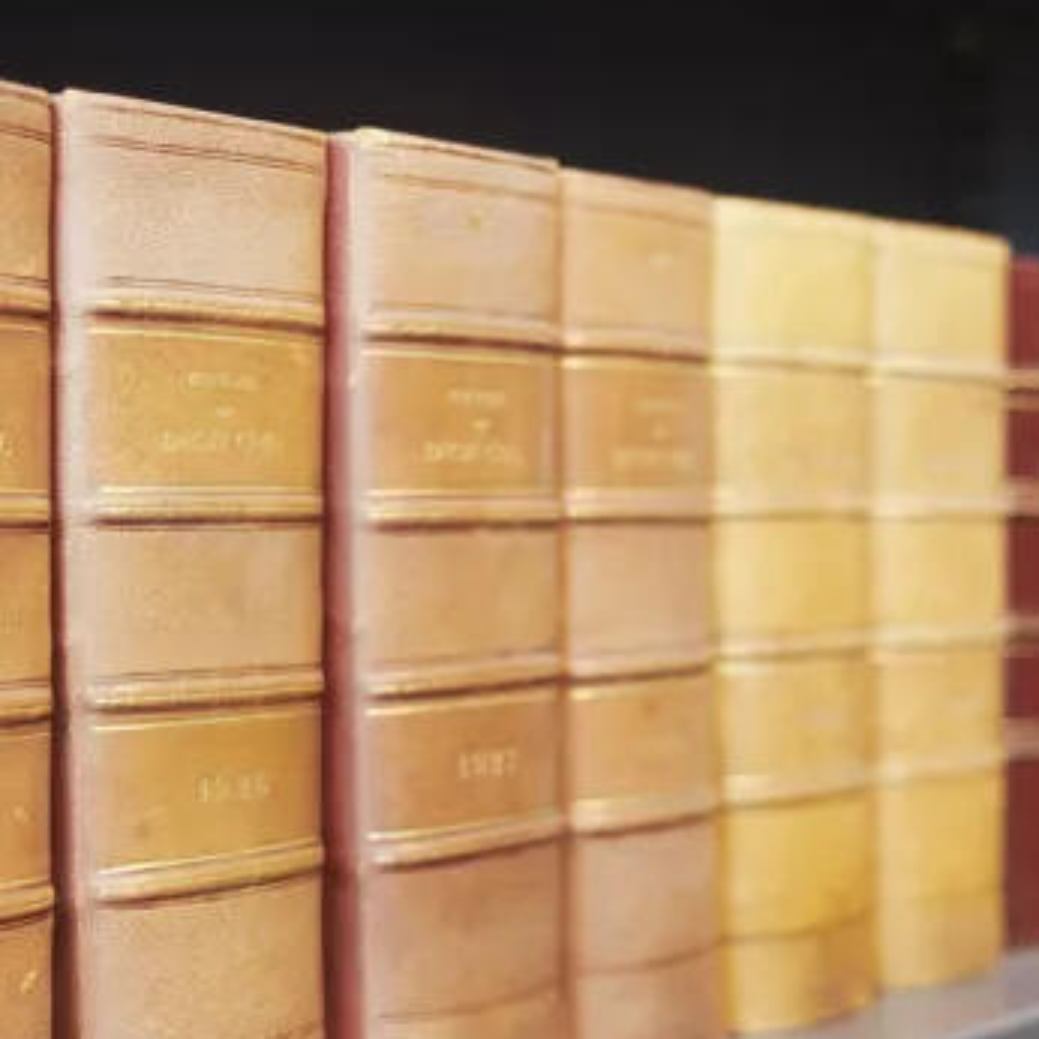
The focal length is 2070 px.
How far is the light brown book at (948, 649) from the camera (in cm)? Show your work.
Edge pixels: (939, 226), (939, 982)
Actual size ≈ 29.2 cm
Apparent size = 982 - 226 = 756 px
Depth = focal length × actual size / apparent size = 2070 × 29.2 / 756 = 80.0 cm
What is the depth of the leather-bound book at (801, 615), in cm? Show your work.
Edge pixels: (791, 207), (796, 1029)
Actual size ≈ 29.2 cm
Apparent size = √((796 - 791)² + (1029 - 207)²) = 822 px
Depth = focal length × actual size / apparent size = 2070 × 29.2 / 822 = 73.5 cm
